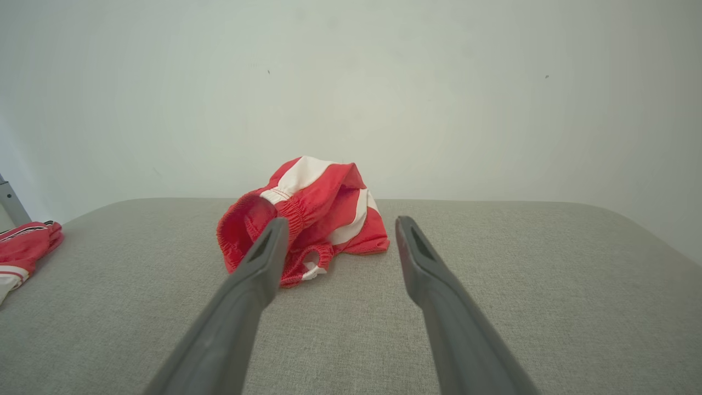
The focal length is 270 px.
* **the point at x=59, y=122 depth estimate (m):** 0.776
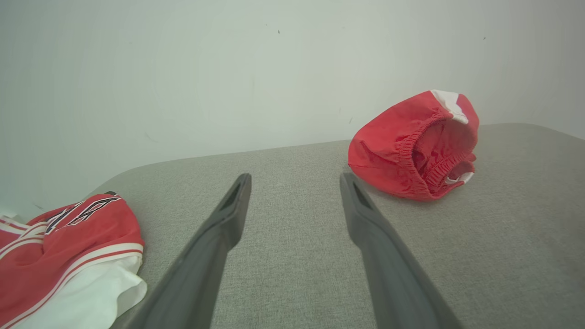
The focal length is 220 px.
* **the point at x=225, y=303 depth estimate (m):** 0.207
